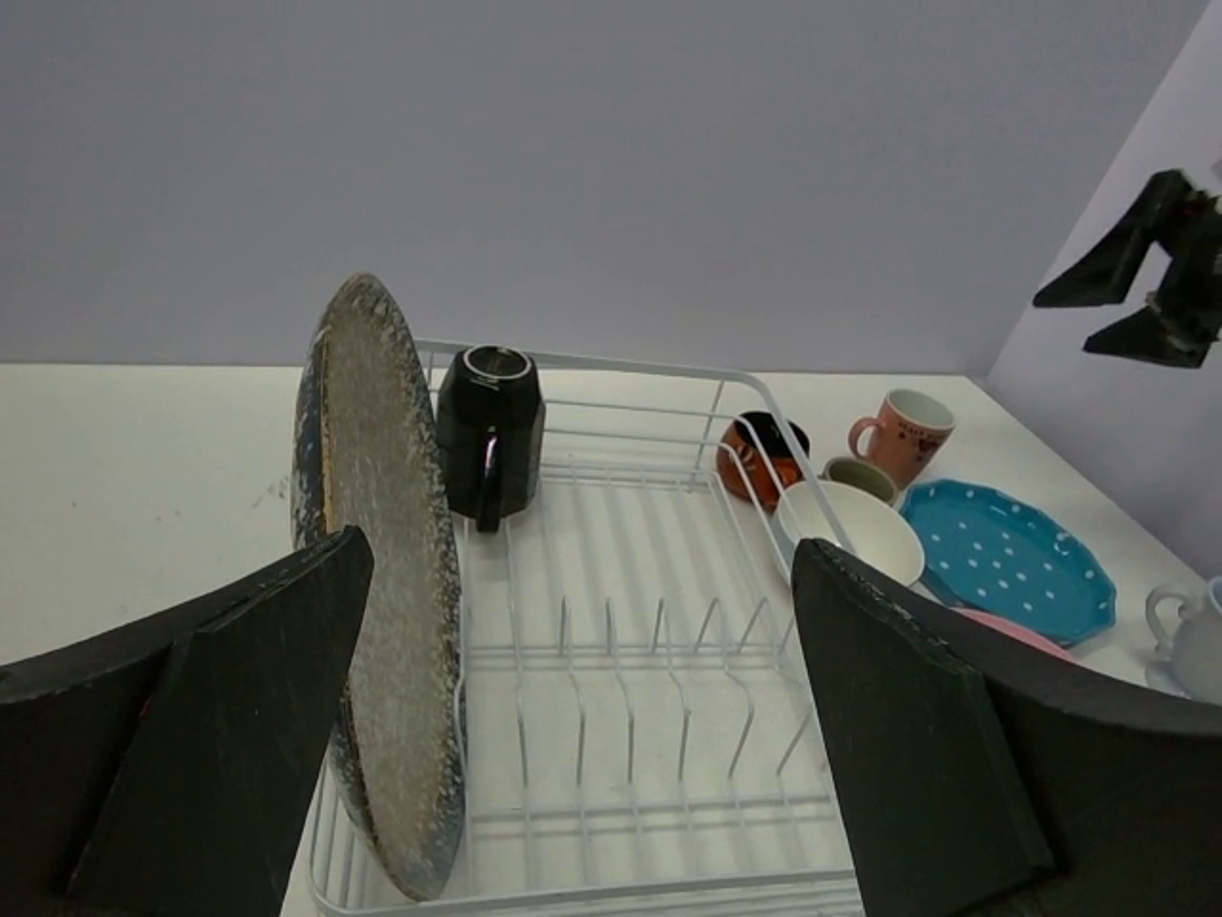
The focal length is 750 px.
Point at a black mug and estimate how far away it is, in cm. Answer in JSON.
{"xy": [489, 402], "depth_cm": 50.9}
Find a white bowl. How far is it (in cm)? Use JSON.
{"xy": [881, 533], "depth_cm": 60.8}
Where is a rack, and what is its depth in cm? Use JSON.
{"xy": [646, 772], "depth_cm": 45.2}
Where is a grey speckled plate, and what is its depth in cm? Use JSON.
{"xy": [367, 467], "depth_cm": 34.2}
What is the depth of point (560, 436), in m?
0.703
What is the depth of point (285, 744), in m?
0.113
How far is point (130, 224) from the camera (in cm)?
57.9
